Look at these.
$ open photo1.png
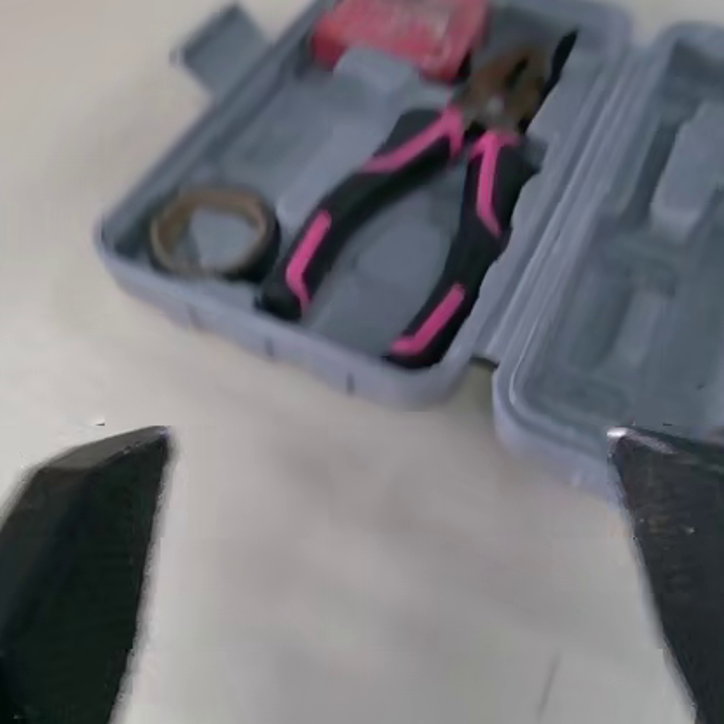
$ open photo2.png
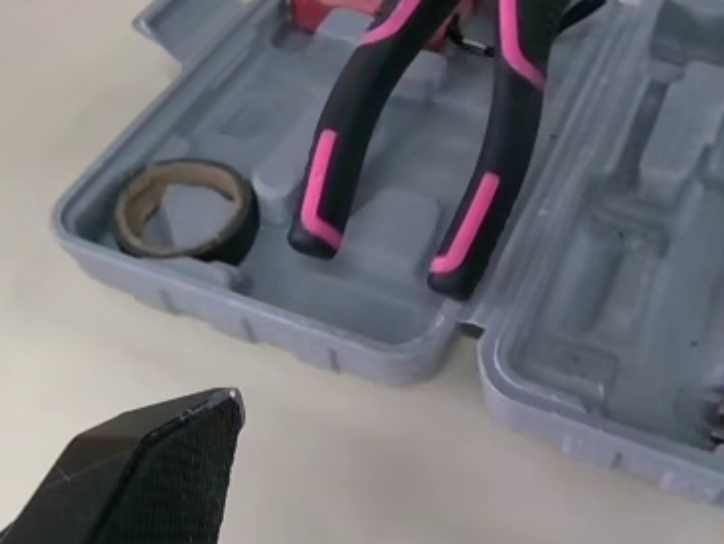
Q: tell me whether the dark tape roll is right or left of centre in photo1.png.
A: left
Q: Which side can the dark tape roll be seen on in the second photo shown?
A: left
